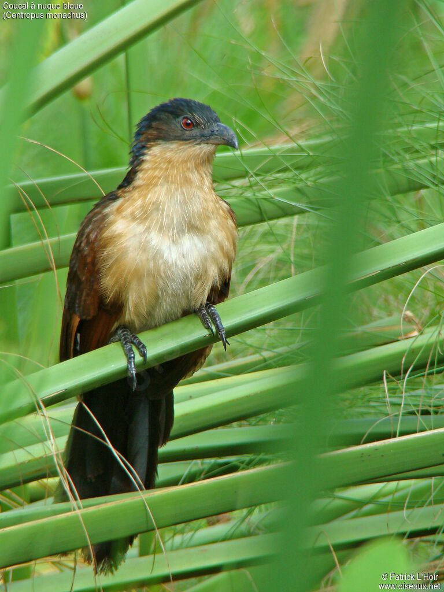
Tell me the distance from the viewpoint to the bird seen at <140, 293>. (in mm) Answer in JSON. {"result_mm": 665}
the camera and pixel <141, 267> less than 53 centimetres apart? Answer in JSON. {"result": false}
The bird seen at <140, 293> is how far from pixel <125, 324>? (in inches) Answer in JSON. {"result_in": 1.2}
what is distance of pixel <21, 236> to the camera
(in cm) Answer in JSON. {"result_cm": 89.9}
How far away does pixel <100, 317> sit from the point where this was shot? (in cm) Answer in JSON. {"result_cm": 68.0}
